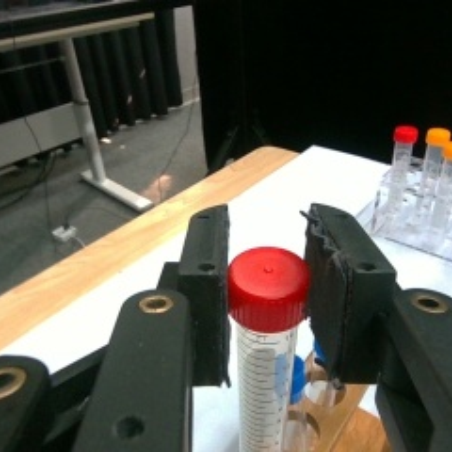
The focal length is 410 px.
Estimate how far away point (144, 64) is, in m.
2.396
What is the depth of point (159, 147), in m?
2.255
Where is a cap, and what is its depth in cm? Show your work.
Pixel: (266, 272)
Edge pixels: (268, 247), (268, 332)
Span in pixels = 332 - 247 = 85 px
Actual span: about 2.0 cm
Distance = focal length * actual span / span in pixels = 410 * 2.0 / 85 = 9.6 cm
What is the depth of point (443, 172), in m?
0.388
